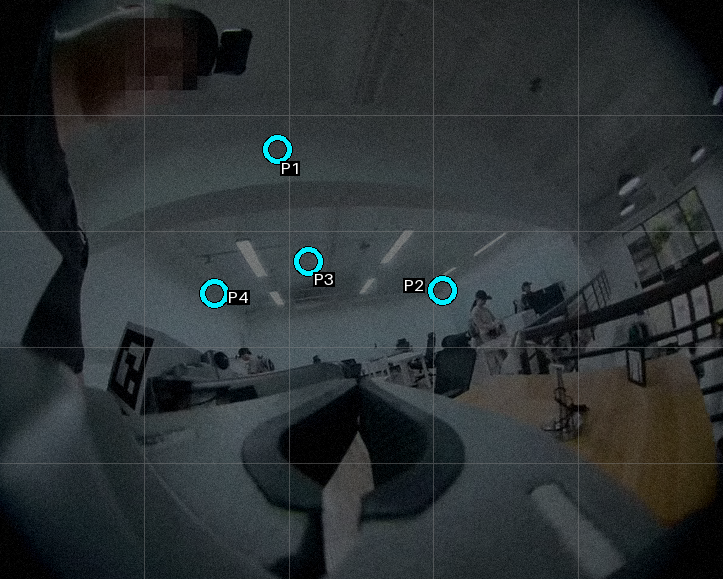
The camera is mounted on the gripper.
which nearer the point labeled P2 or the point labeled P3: point labeled P3
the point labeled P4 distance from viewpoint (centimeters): 374
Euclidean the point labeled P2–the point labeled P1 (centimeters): 648
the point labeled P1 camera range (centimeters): 95
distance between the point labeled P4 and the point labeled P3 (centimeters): 250
